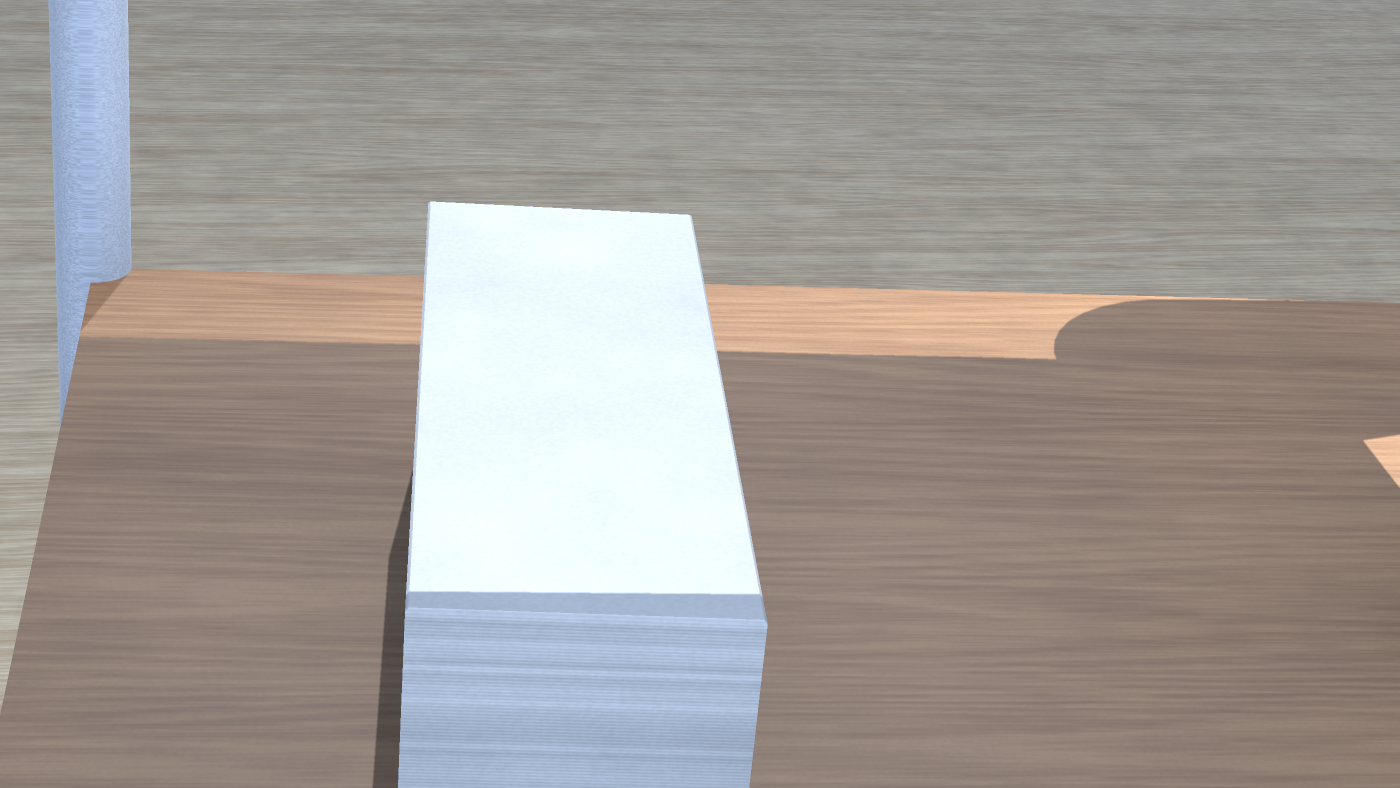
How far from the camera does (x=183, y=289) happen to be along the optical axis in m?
0.517

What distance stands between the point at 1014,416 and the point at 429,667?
0.200 metres

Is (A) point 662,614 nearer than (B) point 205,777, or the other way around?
(A) point 662,614

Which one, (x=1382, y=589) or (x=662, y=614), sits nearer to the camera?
(x=662, y=614)

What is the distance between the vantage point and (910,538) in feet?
1.474

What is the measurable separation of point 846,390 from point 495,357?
128 millimetres

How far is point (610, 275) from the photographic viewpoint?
0.420 metres

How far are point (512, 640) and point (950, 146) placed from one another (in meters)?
3.926

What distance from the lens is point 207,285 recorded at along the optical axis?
0.520m

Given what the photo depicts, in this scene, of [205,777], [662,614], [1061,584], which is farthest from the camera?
[1061,584]

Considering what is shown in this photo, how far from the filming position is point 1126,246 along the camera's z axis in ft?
12.694

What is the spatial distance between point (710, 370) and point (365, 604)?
2.81 inches

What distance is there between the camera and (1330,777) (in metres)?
0.392

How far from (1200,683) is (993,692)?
0.116ft

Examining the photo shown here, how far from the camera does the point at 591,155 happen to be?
4.022m

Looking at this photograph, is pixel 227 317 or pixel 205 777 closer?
pixel 205 777

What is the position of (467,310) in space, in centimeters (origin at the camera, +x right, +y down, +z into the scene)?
(-3.7, -1.3, 40.2)

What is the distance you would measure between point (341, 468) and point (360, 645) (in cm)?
5.9

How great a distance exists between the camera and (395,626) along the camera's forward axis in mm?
408

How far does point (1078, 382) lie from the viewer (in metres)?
0.514

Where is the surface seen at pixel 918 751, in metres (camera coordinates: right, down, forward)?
(0.033, 0.055, 0.389)

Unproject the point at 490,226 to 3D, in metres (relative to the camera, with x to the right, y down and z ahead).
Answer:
(-0.036, -0.029, 0.434)

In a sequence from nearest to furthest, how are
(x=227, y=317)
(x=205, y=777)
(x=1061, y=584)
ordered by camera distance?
(x=205, y=777)
(x=1061, y=584)
(x=227, y=317)
